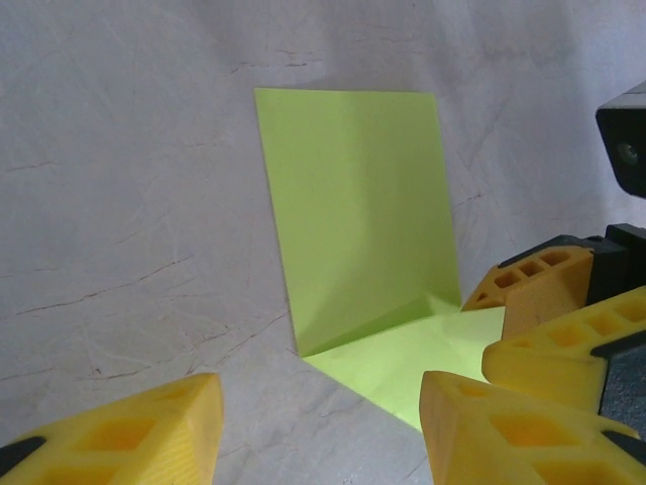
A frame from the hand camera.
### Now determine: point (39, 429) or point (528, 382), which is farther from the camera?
point (528, 382)

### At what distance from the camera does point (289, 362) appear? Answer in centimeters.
13.9 cm

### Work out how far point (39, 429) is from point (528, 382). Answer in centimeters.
14.2 cm

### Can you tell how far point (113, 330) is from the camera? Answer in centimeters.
10.5 cm

